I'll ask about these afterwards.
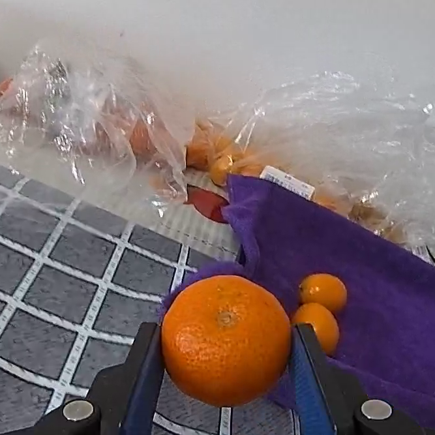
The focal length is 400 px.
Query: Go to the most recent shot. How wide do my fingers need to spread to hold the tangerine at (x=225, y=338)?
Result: about 3.6 cm
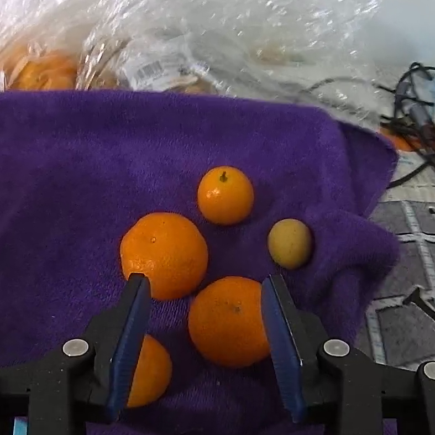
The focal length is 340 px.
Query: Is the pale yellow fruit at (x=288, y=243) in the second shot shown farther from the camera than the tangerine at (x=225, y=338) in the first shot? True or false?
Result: true
